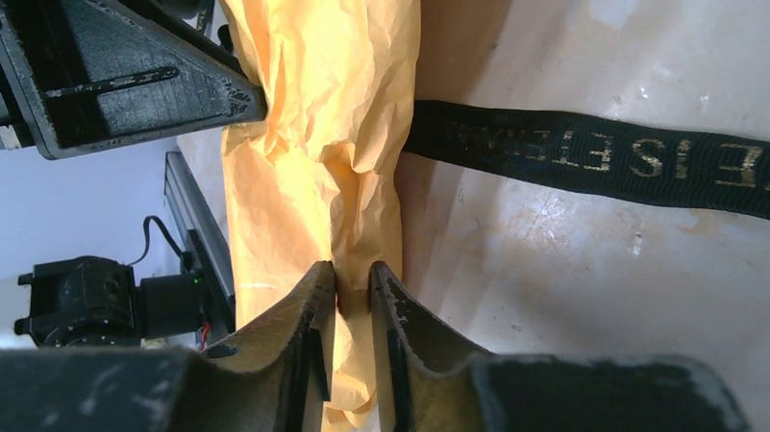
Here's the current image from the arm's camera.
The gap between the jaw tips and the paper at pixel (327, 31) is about 8 centimeters.
